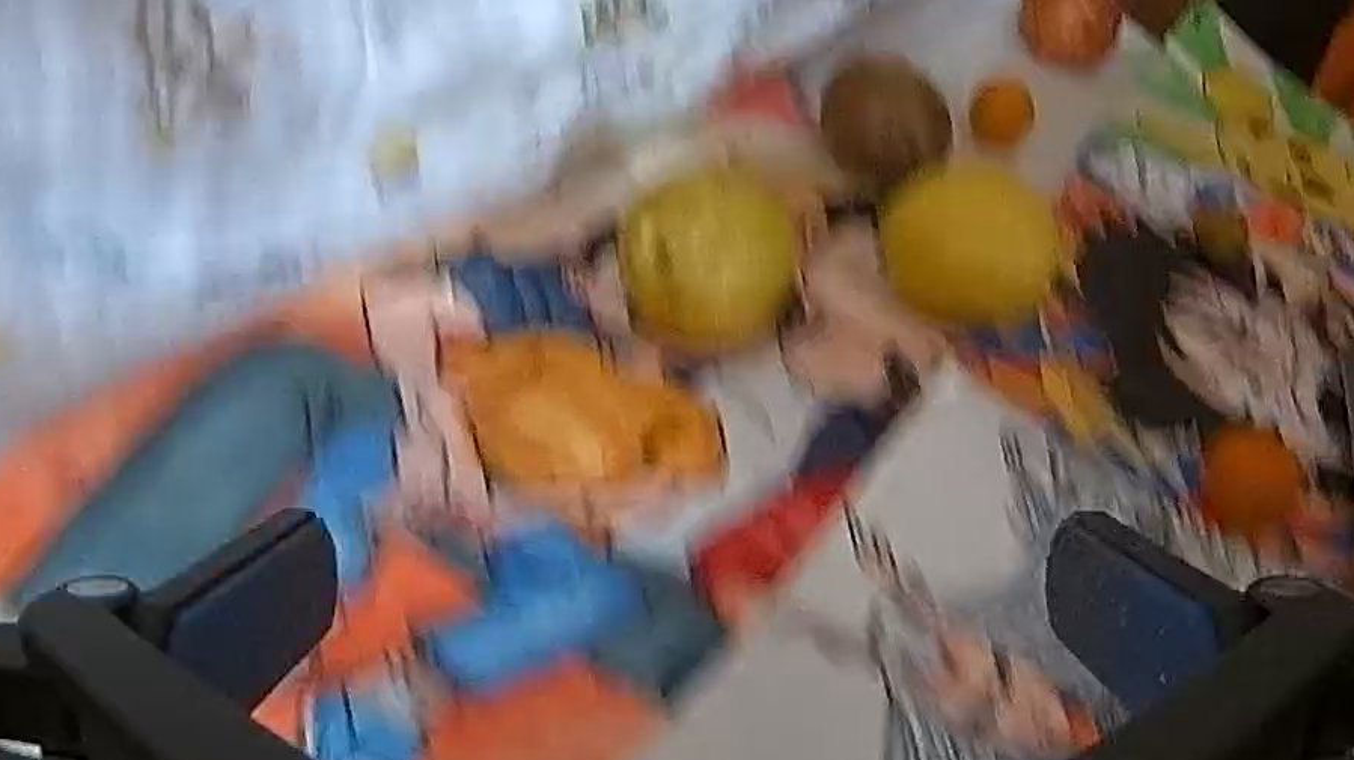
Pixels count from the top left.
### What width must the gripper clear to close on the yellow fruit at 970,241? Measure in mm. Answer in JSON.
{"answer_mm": 62}

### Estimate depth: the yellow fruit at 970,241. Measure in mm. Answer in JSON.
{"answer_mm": 357}

